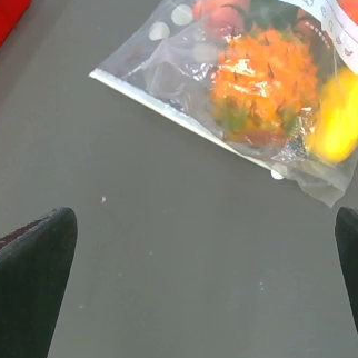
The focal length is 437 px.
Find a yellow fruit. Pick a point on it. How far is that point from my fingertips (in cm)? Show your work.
Where the fingertips would meet: at (204, 215), depth ≈ 14.9 cm
Yellow fruit: at (346, 116), depth ≈ 40.0 cm
Forward = object depth - fingertip depth = 40.0 - 14.9 = 25.1 cm
Right of the fingertips ≈ 12.4 cm
Down from the fingertips ≈ -5.7 cm
Straight-line distance = sqrt(forward^2 + right^2 + down^2) = sqrt(25.1^2 + 12.4^2 + (-5.7)^2) = 28.6 cm
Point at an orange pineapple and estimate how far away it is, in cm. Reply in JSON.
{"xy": [266, 86], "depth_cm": 36.0}
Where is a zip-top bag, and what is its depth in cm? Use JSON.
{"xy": [305, 69], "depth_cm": 37.4}
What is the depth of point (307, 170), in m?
0.405
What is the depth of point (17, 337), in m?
0.104
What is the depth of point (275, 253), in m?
0.412
